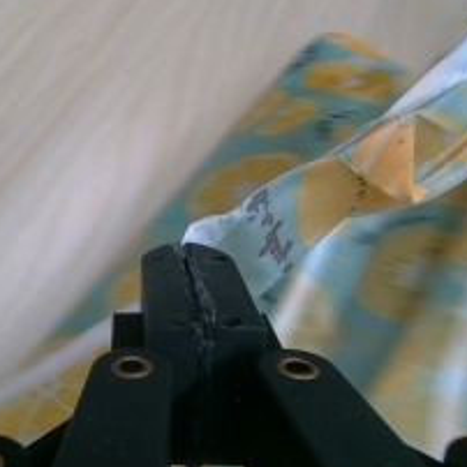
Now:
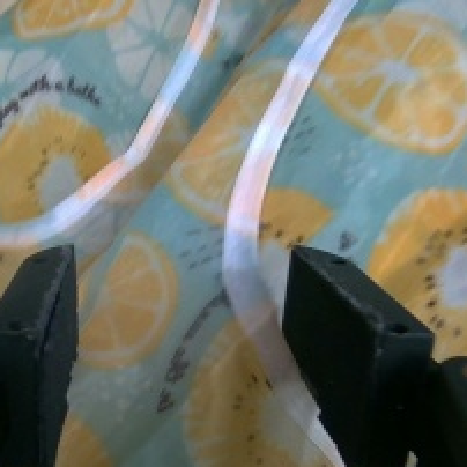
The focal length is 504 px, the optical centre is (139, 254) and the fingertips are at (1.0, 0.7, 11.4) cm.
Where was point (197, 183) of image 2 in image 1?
[397, 422]
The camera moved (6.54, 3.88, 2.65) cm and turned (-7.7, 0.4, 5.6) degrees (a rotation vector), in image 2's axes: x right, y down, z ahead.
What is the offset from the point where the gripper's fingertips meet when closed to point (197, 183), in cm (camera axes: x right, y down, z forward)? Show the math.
In image 1: (397, 422)
Lens distortion: small
Corrected for the turn = (397, 422) rotated by (7.7, -0.4, -5.6) degrees = (396, 325)
Parallax in x = 396 - 197 = 199 px
Pixels from centre = 396 - 139 = 257 px
Depth = (focal length × move right - pixels from centre × move ahead) / parallax = (504 × 6.54 - 257 × 2.65) / 199 = (3296.16 - 681.05) / 199 = 2615.11 / 199 = 13.1 cm
Right of the camera = (x - centre x) × depth / focal length = (197 - 139) × 13.1 / 504 = 1.5 cm
Down from the camera = (y - centre y) × depth / focal length = (183 - 254) × 13.1 / 504 = -1.8 cm
Offset = (right, down, depth) - fingertips = (1.5, -1.8, 13.1) - (1.0, 0.7, 11.4) = (0.5, -2.5, 1.7) cm
Between the fingers? no
